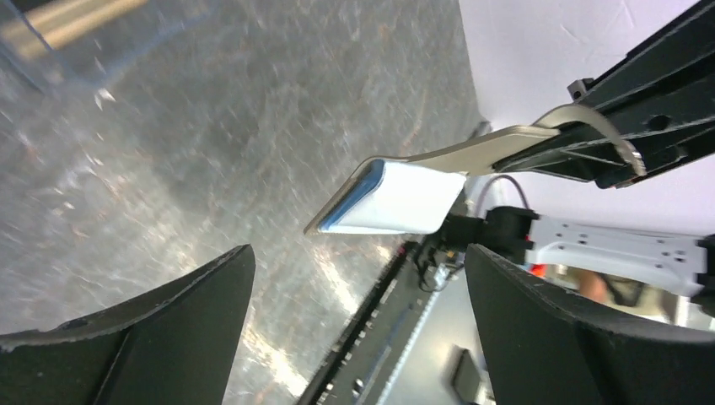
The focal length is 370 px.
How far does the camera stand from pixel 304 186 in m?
0.374

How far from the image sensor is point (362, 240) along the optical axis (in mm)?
457

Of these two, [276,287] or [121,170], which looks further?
[276,287]

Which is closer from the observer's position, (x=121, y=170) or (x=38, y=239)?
(x=38, y=239)

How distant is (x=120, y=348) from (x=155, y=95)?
0.771 feet

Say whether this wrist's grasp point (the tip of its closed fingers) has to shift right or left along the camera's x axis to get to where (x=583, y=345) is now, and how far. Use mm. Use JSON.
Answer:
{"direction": "right", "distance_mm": 45}

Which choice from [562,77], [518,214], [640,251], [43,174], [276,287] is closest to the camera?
[43,174]

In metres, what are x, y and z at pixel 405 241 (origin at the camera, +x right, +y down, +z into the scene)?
(0.064, 0.057, 0.553)

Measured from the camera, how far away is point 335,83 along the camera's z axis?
39.8 centimetres

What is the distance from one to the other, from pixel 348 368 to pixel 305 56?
1.195ft

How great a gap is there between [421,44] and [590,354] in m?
0.543

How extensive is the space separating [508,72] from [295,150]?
0.530 m

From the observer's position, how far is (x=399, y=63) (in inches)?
19.53

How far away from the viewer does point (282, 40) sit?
33.6 cm

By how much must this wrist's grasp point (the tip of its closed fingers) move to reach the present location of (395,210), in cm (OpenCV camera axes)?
(2.3, -1.4, 8.7)

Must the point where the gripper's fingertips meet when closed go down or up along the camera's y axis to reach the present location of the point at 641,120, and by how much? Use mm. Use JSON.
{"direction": "up", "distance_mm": 62}

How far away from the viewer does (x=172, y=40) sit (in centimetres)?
25.9

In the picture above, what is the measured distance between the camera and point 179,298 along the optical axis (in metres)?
0.089

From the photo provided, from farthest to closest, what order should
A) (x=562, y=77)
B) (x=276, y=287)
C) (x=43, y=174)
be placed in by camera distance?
1. (x=562, y=77)
2. (x=276, y=287)
3. (x=43, y=174)

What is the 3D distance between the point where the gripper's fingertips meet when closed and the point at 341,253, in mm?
283

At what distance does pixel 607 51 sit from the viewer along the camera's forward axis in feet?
1.978

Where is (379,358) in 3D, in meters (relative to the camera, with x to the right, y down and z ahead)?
(0.022, 0.213, 0.505)

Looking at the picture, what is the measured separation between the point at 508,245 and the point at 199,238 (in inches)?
16.46

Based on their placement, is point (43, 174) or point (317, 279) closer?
point (43, 174)

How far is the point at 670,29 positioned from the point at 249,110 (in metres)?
0.286

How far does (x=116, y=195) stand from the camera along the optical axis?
239mm

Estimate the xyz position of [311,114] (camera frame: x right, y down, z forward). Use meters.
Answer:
(-0.053, -0.092, 0.373)
